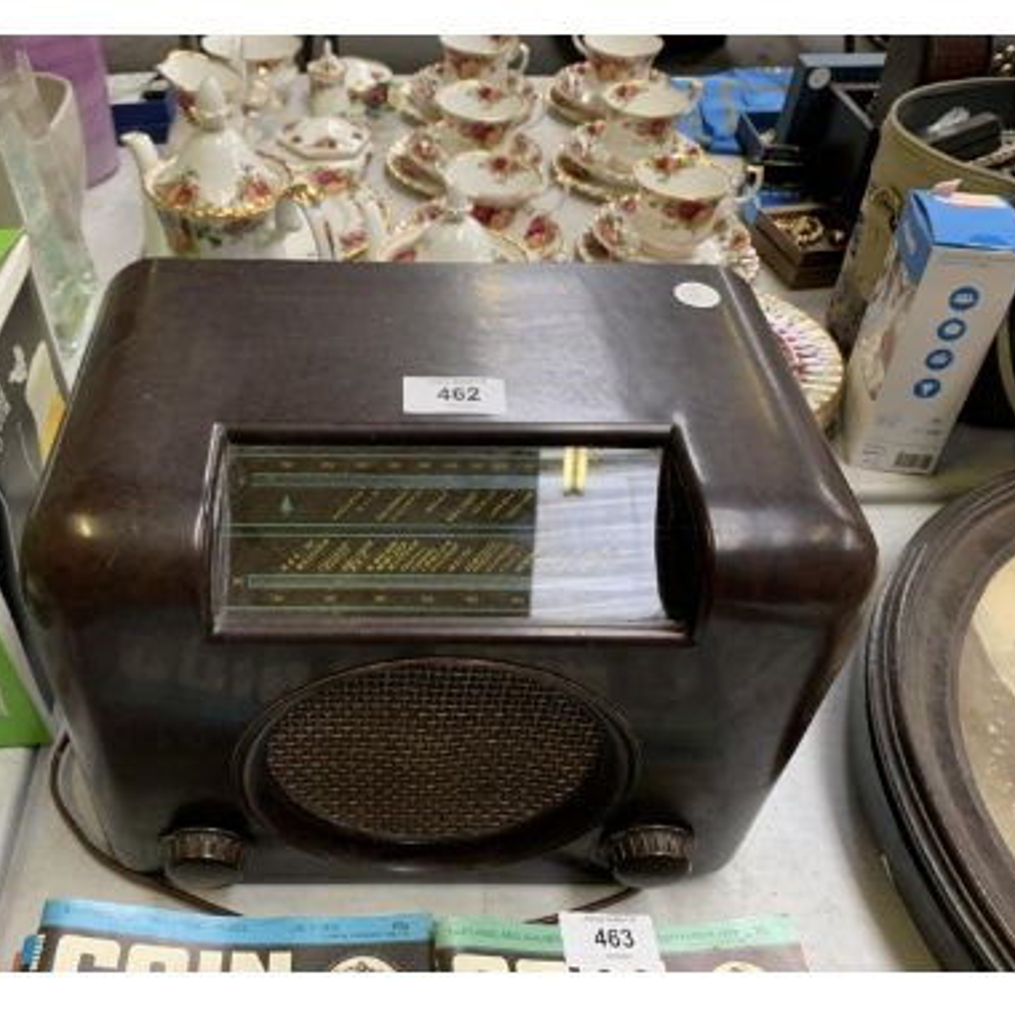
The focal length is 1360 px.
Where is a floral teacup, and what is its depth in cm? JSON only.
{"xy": [495, 177], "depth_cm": 98.4}
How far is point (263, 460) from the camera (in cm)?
60.2
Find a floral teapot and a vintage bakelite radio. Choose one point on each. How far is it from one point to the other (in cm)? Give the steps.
Floral teapot: at (228, 193), depth ≈ 84.3 cm
Vintage bakelite radio: at (442, 572), depth ≈ 59.5 cm
Offset across the image ≈ 25.5 cm
Depth offset = 84.3 − 59.5 = 24.8 cm
Total distance = √(offset across the image² + depth offset²) = √(25.5² + 24.8²) = 35.6 cm
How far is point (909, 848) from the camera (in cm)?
66.1
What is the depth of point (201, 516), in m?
0.569
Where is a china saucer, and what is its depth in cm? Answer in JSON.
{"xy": [631, 247], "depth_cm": 92.7}
